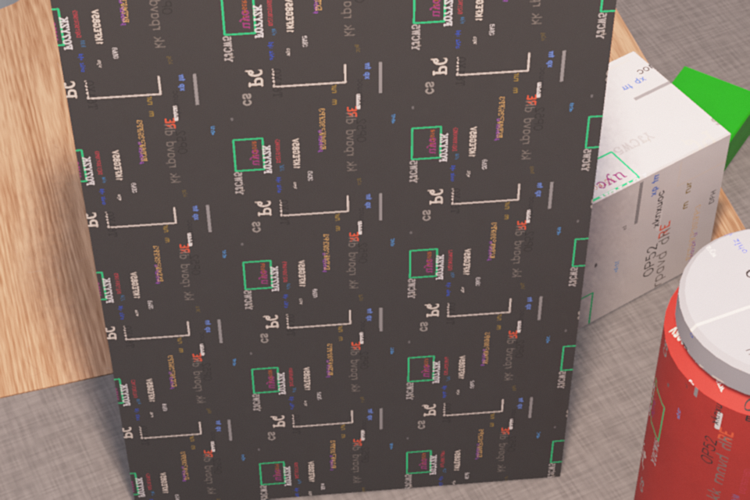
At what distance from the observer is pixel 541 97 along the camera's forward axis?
62.7 centimetres

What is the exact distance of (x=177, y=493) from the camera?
77.3 centimetres

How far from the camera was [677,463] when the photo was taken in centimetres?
69.2

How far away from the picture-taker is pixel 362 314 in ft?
2.298

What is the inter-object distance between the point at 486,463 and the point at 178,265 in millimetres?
181

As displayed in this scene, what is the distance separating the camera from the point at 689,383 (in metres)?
0.659

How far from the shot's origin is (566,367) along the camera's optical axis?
73.5cm

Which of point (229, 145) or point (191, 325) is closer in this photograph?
point (229, 145)

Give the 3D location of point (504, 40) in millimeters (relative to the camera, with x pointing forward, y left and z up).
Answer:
(607, -43, 69)

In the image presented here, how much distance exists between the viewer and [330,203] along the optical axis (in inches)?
25.79

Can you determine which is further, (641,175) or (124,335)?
(641,175)

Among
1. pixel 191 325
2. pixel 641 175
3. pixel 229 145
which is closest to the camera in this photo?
pixel 229 145

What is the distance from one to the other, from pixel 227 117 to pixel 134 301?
0.098 metres

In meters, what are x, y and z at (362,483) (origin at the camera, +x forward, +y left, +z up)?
(0.780, 0.005, -0.099)

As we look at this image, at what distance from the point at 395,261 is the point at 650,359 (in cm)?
20.0

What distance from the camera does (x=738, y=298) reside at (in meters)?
0.659

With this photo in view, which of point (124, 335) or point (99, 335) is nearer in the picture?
point (124, 335)

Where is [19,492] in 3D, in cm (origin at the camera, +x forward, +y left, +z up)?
(78.6, 15.3, -10.4)

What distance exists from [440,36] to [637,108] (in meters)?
0.243

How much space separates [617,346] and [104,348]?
0.235 metres

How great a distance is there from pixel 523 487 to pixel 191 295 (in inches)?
7.39

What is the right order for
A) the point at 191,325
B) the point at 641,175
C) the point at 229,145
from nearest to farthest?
1. the point at 229,145
2. the point at 191,325
3. the point at 641,175

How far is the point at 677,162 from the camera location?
804mm
